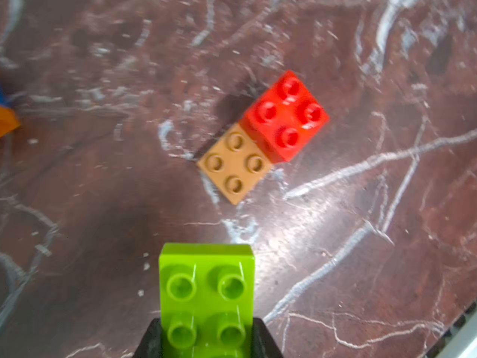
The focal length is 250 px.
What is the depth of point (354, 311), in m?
0.16
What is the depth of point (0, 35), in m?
0.14
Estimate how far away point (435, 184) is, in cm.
16.7
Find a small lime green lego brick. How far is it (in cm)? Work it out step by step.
Location: (204, 273)
Edge pixels: (162, 327), (251, 327)
Size in pixels = 251 − 162 = 89 px
Actual size ≈ 2.9 cm
Depth = focal length × actual size / size in pixels = 250 × 2.9 / 89 = 8.1 cm
